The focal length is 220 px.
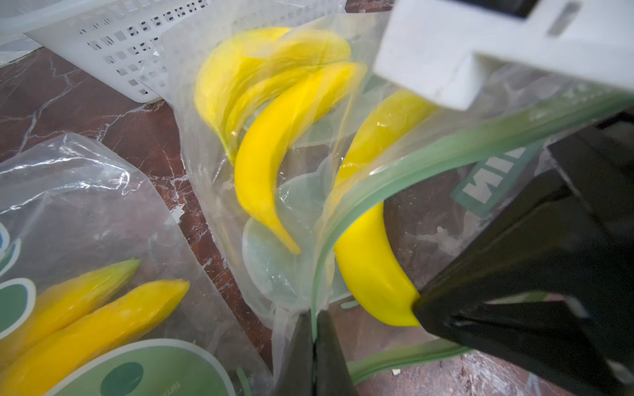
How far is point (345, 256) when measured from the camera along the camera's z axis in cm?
12.4

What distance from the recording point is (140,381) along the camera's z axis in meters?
0.123

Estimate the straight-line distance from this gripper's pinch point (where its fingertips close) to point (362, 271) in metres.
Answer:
0.038

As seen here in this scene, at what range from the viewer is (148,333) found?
0.511 feet

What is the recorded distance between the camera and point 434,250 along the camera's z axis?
6.73 inches

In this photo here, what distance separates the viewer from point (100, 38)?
17.7cm

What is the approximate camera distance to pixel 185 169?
0.218 m

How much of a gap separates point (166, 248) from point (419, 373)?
0.201m

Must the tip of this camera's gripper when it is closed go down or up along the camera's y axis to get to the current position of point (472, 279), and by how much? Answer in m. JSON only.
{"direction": "up", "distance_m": 0.022}

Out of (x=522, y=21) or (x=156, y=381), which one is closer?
(x=522, y=21)

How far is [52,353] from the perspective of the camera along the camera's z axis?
125 millimetres

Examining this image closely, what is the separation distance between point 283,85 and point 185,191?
0.129 meters

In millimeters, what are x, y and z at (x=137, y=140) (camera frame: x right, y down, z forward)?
(-192, -57, 240)

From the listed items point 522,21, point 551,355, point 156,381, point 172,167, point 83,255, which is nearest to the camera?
point 522,21

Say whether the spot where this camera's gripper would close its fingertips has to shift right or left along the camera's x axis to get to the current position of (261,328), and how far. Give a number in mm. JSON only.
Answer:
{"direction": "left", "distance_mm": 39}

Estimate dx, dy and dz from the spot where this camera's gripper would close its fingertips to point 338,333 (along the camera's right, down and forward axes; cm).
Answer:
(1.6, 3.8, 5.9)

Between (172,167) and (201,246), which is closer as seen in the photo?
(201,246)

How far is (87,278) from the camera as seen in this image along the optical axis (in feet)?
0.507

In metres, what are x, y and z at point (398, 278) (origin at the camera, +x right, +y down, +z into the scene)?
(0.043, 0.041, 0.117)

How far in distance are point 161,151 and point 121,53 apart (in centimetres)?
8.3

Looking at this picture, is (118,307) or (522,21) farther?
(118,307)

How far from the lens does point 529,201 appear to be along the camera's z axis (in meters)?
0.083

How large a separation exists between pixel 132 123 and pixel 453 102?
0.315 meters

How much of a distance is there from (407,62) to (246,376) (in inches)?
7.10

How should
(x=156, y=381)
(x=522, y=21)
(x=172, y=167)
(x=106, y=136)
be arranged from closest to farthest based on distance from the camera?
(x=522, y=21) < (x=156, y=381) < (x=172, y=167) < (x=106, y=136)

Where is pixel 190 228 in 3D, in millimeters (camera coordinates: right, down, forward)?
(-110, 26, 195)
